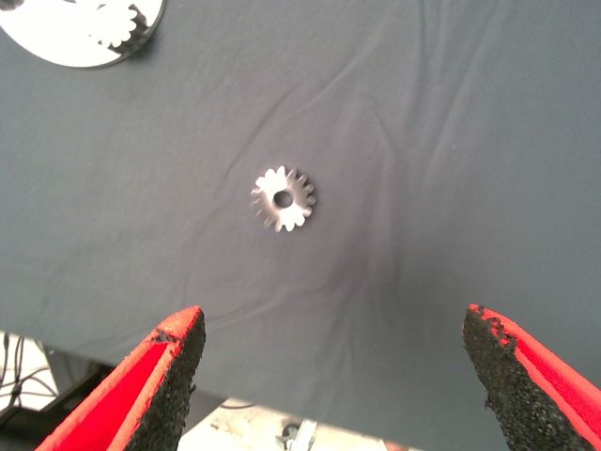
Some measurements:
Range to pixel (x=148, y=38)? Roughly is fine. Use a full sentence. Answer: Pixel (x=148, y=38) appears at a camera distance of 29 cm.
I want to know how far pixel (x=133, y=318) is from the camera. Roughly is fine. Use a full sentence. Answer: Pixel (x=133, y=318) has a depth from the camera of 33 cm.
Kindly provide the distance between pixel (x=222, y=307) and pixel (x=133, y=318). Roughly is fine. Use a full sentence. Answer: The distance of pixel (x=222, y=307) from pixel (x=133, y=318) is about 8 cm.
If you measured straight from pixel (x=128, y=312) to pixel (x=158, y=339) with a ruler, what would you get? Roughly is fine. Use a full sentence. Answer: The 3D distance between pixel (x=128, y=312) and pixel (x=158, y=339) comes to 29 cm.
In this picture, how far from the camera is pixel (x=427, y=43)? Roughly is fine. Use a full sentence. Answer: From the viewpoint of this photo, pixel (x=427, y=43) is 30 cm away.
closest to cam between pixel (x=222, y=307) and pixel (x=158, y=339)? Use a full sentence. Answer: Of pixel (x=222, y=307) and pixel (x=158, y=339), the one in front from the camera's view is pixel (x=158, y=339).
